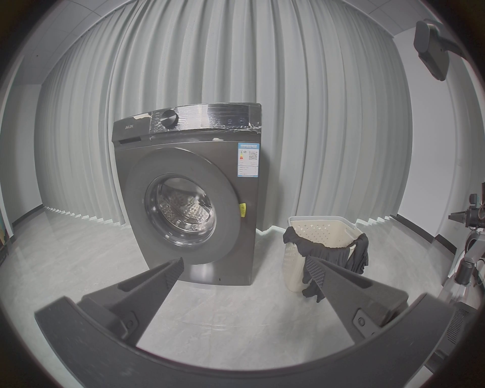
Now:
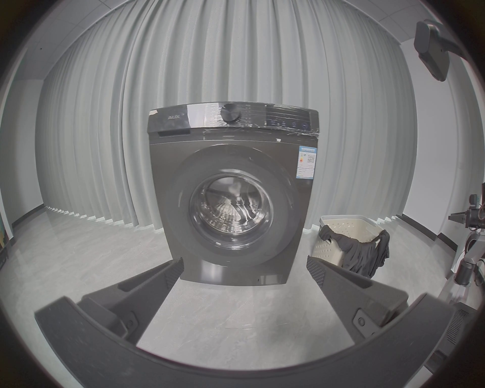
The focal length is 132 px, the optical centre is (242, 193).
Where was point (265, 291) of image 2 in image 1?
[228, 292]
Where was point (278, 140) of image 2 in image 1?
[215, 139]
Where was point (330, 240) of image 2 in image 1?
[293, 243]
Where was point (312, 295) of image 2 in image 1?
[277, 300]
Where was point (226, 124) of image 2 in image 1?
[167, 129]
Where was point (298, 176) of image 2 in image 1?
[239, 174]
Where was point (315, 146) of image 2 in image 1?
[258, 142]
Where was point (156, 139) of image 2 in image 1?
[118, 146]
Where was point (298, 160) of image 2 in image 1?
[238, 158]
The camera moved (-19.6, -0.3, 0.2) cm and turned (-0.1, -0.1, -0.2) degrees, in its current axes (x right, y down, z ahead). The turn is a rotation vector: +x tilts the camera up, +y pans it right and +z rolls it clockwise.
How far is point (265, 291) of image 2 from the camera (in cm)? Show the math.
Same point in image 1: (228, 292)
Lens distortion: too large to triangulate
Depth ≈ 59.8 cm
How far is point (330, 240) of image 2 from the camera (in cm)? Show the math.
Same point in image 1: (293, 243)
Lens distortion: too large to triangulate
Depth ≈ 55.4 cm
